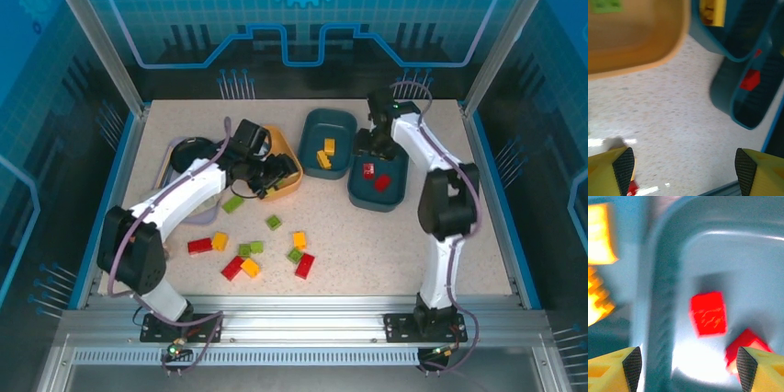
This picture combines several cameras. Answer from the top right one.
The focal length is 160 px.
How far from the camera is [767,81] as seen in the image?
396mm

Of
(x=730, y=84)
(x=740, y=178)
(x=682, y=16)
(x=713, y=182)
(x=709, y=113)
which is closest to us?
(x=740, y=178)

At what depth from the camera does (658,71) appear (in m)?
0.241

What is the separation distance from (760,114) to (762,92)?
57 mm

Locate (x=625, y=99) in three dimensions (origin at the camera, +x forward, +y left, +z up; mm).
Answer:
(220, 86, -2)

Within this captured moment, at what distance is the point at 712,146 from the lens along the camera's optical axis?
39.7cm

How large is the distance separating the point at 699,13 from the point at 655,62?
13.9cm

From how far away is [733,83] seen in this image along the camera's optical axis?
276 millimetres

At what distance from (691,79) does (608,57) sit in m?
0.149

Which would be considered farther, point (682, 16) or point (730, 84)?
point (730, 84)

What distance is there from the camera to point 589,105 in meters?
0.194

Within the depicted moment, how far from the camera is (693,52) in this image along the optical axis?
271 mm

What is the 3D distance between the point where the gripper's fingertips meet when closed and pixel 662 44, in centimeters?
13.4

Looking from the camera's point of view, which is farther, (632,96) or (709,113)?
(709,113)

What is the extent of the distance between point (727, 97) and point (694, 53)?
9.7cm

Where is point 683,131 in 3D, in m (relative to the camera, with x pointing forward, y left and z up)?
(0.314, 0.005, -0.066)

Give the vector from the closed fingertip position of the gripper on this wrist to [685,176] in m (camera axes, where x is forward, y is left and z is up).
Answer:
(0.270, 0.001, -0.145)

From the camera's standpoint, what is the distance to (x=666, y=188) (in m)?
0.334

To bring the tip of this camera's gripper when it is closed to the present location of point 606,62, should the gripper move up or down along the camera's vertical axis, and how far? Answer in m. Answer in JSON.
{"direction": "up", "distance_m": 0.070}

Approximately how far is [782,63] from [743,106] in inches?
5.52

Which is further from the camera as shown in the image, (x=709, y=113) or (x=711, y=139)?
(x=711, y=139)

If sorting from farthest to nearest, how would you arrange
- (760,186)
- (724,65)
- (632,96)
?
(724,65), (632,96), (760,186)

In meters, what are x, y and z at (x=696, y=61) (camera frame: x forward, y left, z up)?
(0.281, -0.018, 0.064)

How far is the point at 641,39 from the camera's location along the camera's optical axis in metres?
0.202

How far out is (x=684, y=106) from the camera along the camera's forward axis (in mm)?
296

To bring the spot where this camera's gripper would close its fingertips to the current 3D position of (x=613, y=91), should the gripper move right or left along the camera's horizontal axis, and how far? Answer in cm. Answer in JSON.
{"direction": "left", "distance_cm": 9.5}

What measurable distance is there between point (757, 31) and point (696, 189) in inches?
15.33
